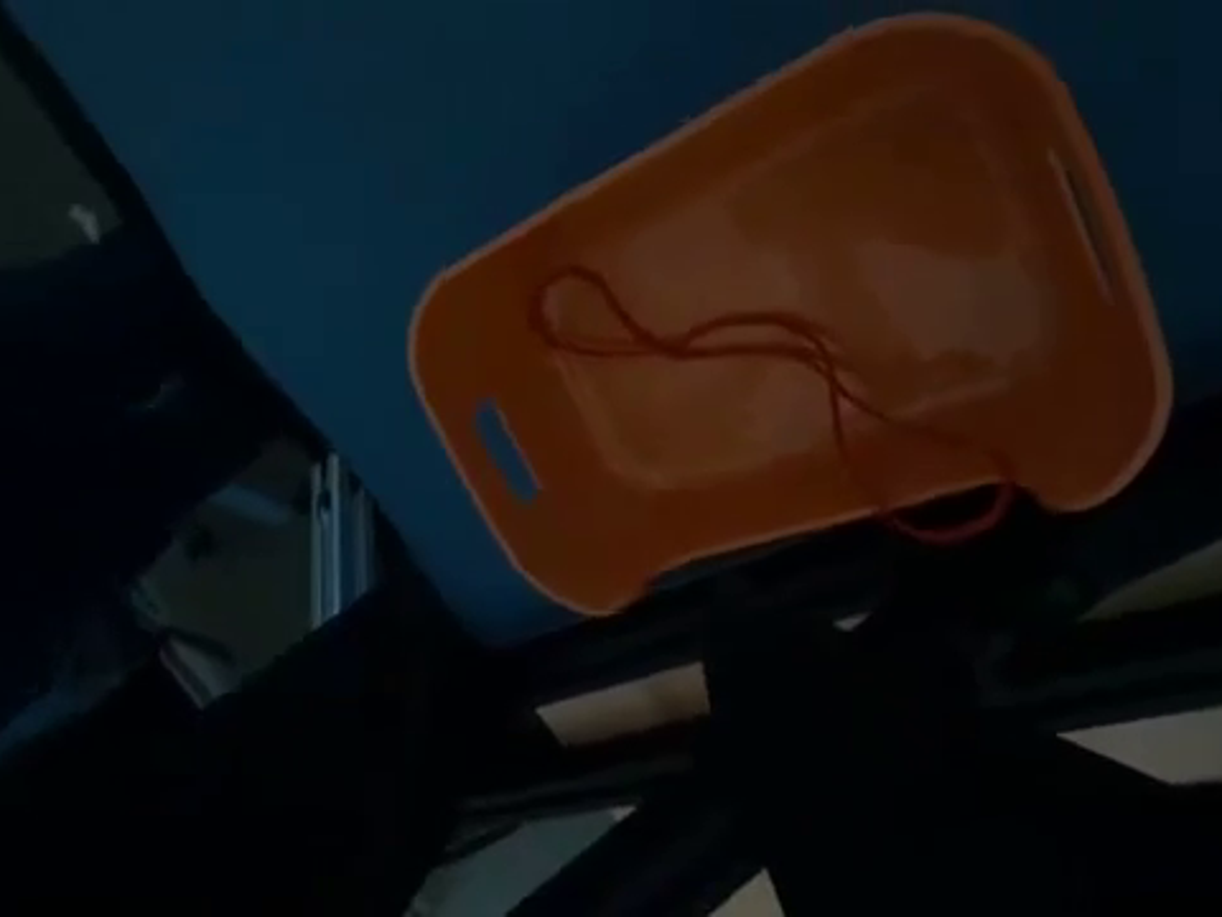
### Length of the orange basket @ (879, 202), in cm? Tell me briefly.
It's about 15.2cm long.

